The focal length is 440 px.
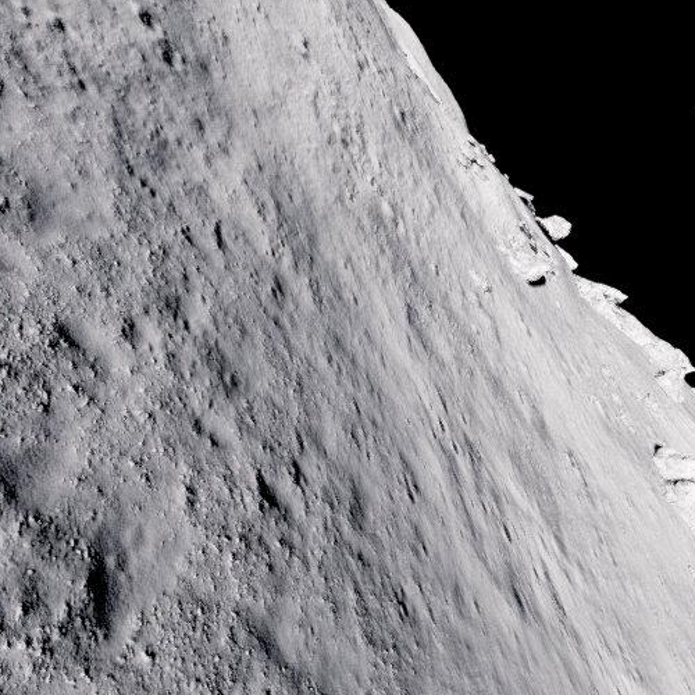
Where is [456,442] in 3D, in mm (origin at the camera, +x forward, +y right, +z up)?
(16754, 4200, -3629)

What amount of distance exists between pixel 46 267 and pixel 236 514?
4837 millimetres

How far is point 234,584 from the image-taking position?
671cm

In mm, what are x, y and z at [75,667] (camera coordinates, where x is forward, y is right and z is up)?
(4812, -2853, -3383)

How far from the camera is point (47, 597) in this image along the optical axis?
493 centimetres

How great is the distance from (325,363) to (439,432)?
6159 millimetres

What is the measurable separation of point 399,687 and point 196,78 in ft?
53.8

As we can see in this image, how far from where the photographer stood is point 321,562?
833cm

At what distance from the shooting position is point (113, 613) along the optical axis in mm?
5328

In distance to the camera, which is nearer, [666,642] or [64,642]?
[64,642]

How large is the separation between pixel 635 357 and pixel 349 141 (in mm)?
44768

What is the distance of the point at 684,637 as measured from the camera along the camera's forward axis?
2174cm

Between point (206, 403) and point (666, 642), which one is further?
point (666, 642)

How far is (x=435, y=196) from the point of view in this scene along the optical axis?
3056 cm

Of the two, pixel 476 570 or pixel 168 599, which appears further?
pixel 476 570

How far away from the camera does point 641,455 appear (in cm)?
3248

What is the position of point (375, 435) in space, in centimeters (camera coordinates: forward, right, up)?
(1237, 83, -246)

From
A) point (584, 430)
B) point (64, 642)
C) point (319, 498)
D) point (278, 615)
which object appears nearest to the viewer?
point (64, 642)

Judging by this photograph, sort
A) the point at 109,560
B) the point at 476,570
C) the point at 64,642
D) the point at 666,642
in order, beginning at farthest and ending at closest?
the point at 666,642, the point at 476,570, the point at 109,560, the point at 64,642

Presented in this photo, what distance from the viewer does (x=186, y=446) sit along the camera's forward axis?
24.0ft

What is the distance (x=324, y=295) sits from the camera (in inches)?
557

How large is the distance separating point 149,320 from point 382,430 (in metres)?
7.22

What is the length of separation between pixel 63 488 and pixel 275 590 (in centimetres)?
359
